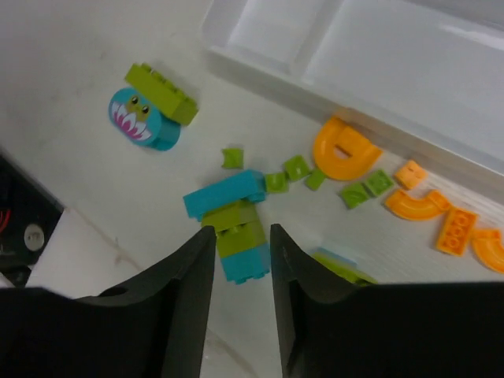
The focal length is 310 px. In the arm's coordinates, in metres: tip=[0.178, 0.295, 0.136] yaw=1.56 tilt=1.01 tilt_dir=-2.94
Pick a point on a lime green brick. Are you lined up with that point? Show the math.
Lime green brick: at (177, 106)
Spot straight below the gripper: (292, 227)
Offset right in the picture ≈ -0.087 m
Offset up in the picture ≈ 0.102 m
Picture right, in the arm's axes = (cos(yaw), sin(yaw)) = (cos(1.56), sin(1.56)) = (0.011, 1.000)
Picture up, in the arm's axes = (-sin(yaw), cos(yaw)) = (-1.000, 0.011)
Move = offset right × picture right + offset up × picture up = -0.087 × (0.011, 1.000) + 0.102 × (-1.000, 0.011) = (-0.103, -0.086) m
New position = tip + move = (0.178, 0.295) + (-0.103, -0.086) = (0.075, 0.209) m
Distance to move = √((-0.103)² + (-0.086)²) = 0.134 m
Lined up (within 0.02 m)? 0.134 ≥ 0.02, so no
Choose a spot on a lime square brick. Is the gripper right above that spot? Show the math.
Lime square brick: at (296, 167)
Spot straight below the gripper: (292, 227)
Offset right in the picture ≈ 0.006 m
Offset up in the picture ≈ 0.049 m
Picture right, in the arm's axes = (cos(yaw), sin(yaw)) = (cos(1.56), sin(1.56)) = (0.011, 1.000)
Picture up, in the arm's axes = (-sin(yaw), cos(yaw)) = (-1.000, 0.011)
Move = offset right × picture right + offset up × picture up = 0.006 × (0.011, 1.000) + 0.049 × (-1.000, 0.011) = (-0.049, 0.007) m
New position = tip + move = (0.178, 0.295) + (-0.049, 0.007) = (0.129, 0.302) m
Distance to move = √((-0.049)² + 0.007²) = 0.049 m
Lined up (within 0.02 m)? 0.049 ≥ 0.02, so no
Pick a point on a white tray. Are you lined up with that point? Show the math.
White tray: at (417, 64)
Spot straight below the gripper: (292, 227)
Offset right in the picture ≈ 0.100 m
Offset up in the picture ≈ 0.119 m
Picture right, in the arm's axes = (cos(yaw), sin(yaw)) = (cos(1.56), sin(1.56)) = (0.011, 1.000)
Picture up, in the arm's axes = (-sin(yaw), cos(yaw)) = (-1.000, 0.011)
Move = offset right × picture right + offset up × picture up = 0.100 × (0.011, 1.000) + 0.119 × (-1.000, 0.011) = (-0.118, 0.101) m
New position = tip + move = (0.178, 0.295) + (-0.118, 0.101) = (0.060, 0.396) m
Distance to move = √((-0.118)² + 0.101²) = 0.155 m
Lined up (within 0.02 m)? 0.155 ≥ 0.02, so no
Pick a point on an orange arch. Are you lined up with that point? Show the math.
Orange arch: at (412, 209)
Spot straight below the gripper: (292, 227)
Offset right in the picture ≈ 0.090 m
Offset up in the picture ≈ 0.013 m
Picture right, in the arm's axes = (cos(yaw), sin(yaw)) = (cos(1.56), sin(1.56)) = (0.011, 1.000)
Picture up, in the arm's axes = (-sin(yaw), cos(yaw)) = (-1.000, 0.011)
Move = offset right × picture right + offset up × picture up = 0.090 × (0.011, 1.000) + 0.013 × (-1.000, 0.011) = (-0.012, 0.090) m
New position = tip + move = (0.178, 0.295) + (-0.012, 0.090) = (0.166, 0.385) m
Distance to move = √((-0.012)² + 0.090²) = 0.091 m
Lined up (within 0.02 m)? 0.091 ≥ 0.02, so no
